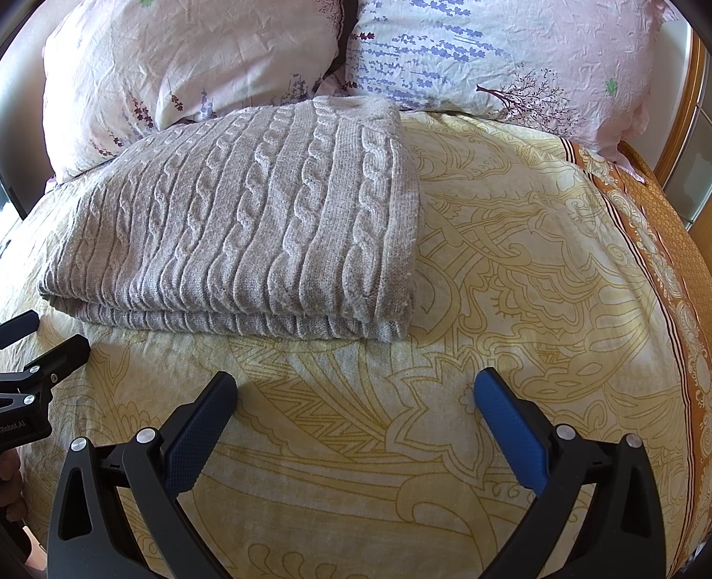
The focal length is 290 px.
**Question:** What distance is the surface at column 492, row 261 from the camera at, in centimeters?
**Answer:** Around 15.1cm

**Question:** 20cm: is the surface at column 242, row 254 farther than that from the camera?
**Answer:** No

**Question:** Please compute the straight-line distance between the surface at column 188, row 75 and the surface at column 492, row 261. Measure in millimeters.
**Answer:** Around 346mm

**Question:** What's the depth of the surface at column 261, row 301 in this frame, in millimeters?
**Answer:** Around 102mm

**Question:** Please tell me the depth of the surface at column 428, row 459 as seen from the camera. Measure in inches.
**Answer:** Around 3.6in

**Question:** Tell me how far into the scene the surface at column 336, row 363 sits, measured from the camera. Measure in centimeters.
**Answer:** Around 11.7cm

